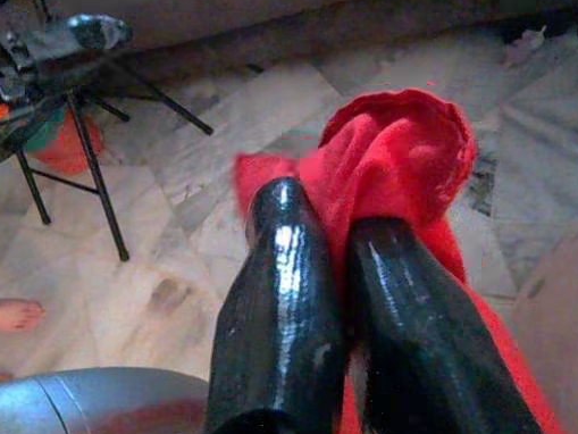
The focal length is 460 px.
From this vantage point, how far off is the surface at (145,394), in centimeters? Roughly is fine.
37 cm

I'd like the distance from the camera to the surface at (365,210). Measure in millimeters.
74 mm

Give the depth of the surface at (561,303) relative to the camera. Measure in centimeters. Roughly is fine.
54 cm

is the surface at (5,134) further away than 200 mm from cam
Yep

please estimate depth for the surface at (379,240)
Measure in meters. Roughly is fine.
0.07 m

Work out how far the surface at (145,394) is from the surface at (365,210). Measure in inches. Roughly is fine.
14 in

